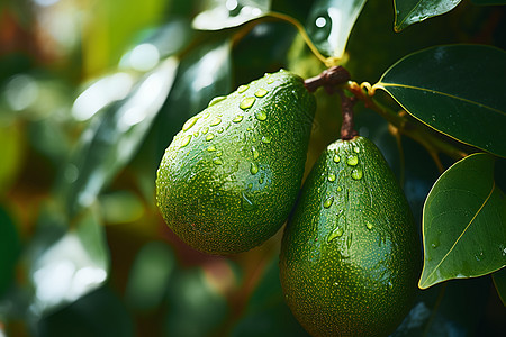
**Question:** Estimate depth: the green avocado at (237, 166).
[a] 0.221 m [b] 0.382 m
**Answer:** [b]

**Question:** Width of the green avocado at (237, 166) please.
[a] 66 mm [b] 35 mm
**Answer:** [a]

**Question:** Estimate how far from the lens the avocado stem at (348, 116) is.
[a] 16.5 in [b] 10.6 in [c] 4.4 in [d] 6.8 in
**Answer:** [a]

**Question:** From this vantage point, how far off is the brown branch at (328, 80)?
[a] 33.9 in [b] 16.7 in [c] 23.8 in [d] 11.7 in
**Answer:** [b]

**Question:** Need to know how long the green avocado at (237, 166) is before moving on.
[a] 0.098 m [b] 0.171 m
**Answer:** [a]

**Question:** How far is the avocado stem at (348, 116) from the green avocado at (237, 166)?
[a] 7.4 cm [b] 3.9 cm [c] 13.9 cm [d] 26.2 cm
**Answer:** [a]

